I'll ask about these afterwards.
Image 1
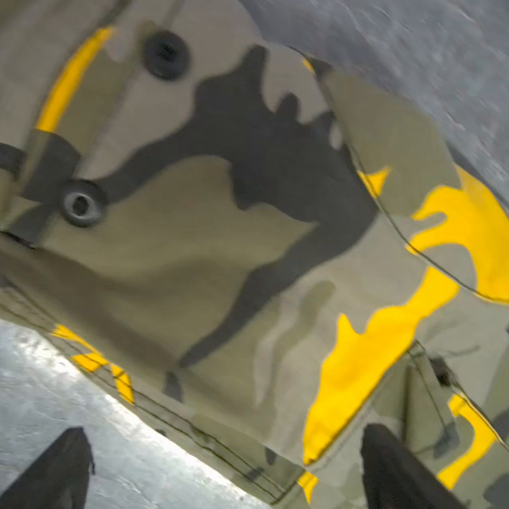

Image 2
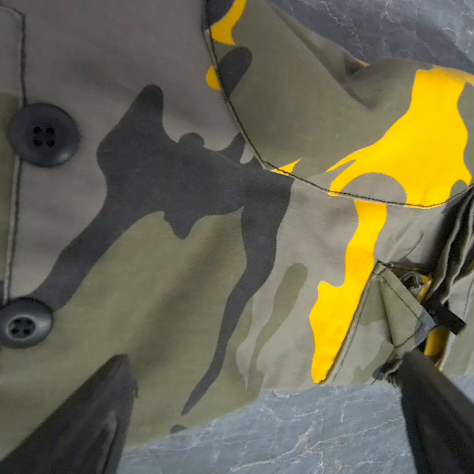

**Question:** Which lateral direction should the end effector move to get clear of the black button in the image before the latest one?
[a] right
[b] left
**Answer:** a

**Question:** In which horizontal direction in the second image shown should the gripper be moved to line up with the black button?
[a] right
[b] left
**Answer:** b

